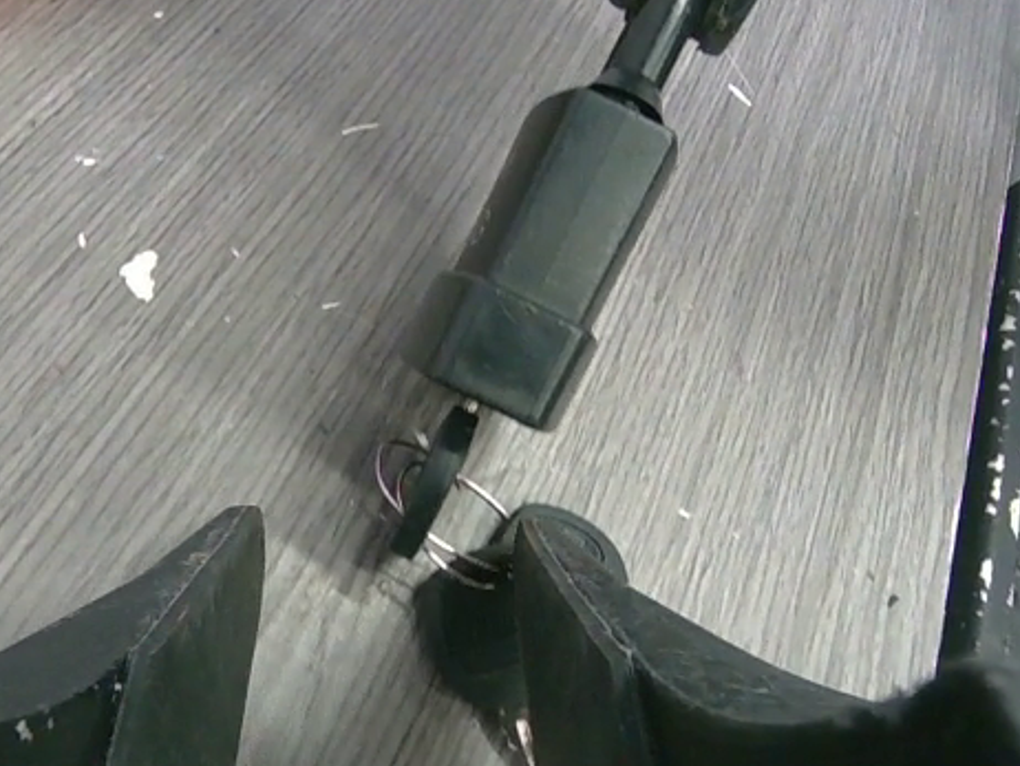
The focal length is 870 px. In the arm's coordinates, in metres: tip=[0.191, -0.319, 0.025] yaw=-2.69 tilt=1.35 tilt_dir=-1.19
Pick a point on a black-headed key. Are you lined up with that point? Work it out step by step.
Black-headed key: pixel (433, 491)
Spot straight below the gripper: (385, 530)
Offset right in the image ≈ 0.005 m
Offset up in the image ≈ 0.003 m
Image right, in the arm's axes = (cos(yaw), sin(yaw)) = (cos(-2.69), sin(-2.69)) = (-0.900, -0.436)
Image up, in the arm's axes = (-sin(yaw), cos(yaw)) = (0.436, -0.900)
Move = offset right * image right + offset up * image up = 0.005 * (-0.900, -0.436) + 0.003 * (0.436, -0.900) = (-0.003, -0.005) m
Goal = tip + move = (0.191, -0.319) + (-0.003, -0.005) = (0.188, -0.324) m
Distance to move = sqrt((-0.003)^2 + (-0.005)^2) = 0.006 m
Lined up (within 0.02 m)? 0.006 < 0.02, so yes
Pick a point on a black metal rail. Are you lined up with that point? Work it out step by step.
Black metal rail: pixel (1016, 473)
Spot straight below the gripper: (385, 530)
Offset right in the image ≈ 0.179 m
Offset up in the image ≈ 0.041 m
Image right, in the arm's axes = (cos(yaw), sin(yaw)) = (cos(-2.69), sin(-2.69)) = (-0.900, -0.436)
Image up, in the arm's axes = (-sin(yaw), cos(yaw)) = (0.436, -0.900)
Move = offset right * image right + offset up * image up = 0.179 * (-0.900, -0.436) + 0.041 * (0.436, -0.900) = (-0.143, -0.115) m
Goal = tip + move = (0.191, -0.319) + (-0.143, -0.115) = (0.048, -0.434) m
Distance to move = sqrt((-0.143)^2 + (-0.115)^2) = 0.184 m
Lined up (within 0.02 m)? 0.184 >= 0.02, so no
